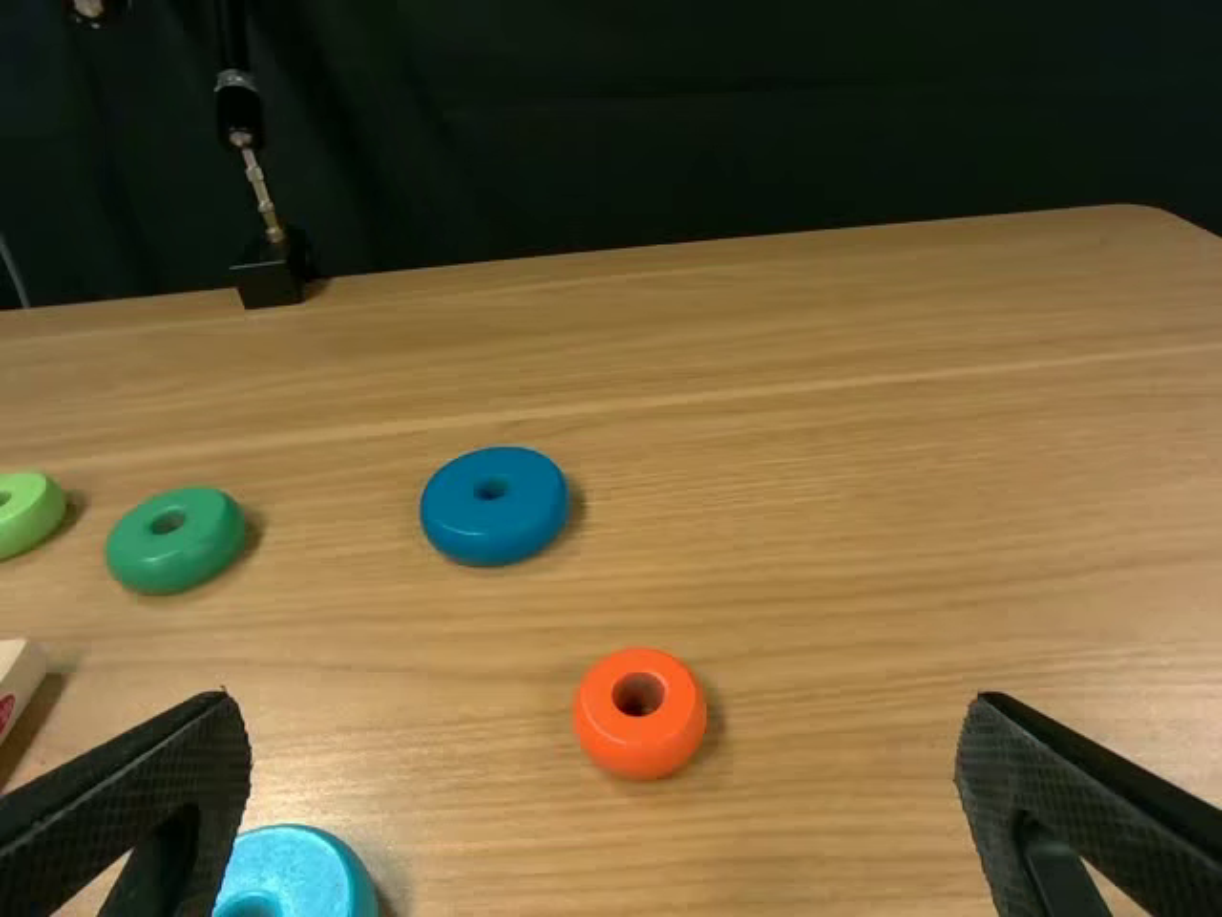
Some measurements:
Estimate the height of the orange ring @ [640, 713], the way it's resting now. Approx. 0.021 m.
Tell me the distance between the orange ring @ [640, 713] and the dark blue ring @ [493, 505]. Approx. 0.117 m.
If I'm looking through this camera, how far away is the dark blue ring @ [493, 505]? Approx. 0.326 m.
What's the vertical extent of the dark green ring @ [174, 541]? Approx. 0.020 m.
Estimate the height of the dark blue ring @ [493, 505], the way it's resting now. Approx. 0.020 m.
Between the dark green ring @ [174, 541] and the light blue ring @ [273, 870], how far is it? Approx. 0.173 m.
